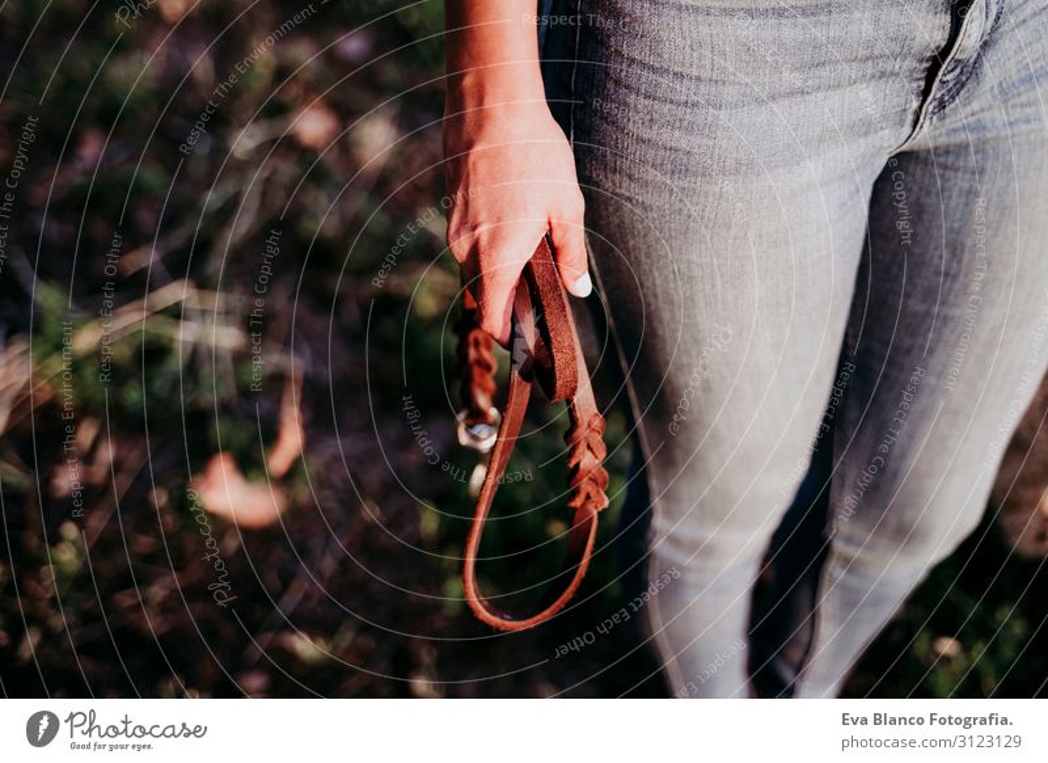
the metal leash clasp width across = 0.024 m
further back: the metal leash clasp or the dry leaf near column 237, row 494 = the dry leaf
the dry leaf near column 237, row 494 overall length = 0.082 m
